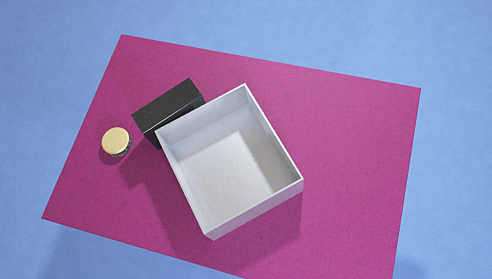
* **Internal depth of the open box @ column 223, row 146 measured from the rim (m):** 0.121 meters
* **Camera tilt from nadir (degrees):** 22 deg
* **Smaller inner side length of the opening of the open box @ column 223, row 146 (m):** 0.271 meters
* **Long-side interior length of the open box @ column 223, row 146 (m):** 0.305 meters
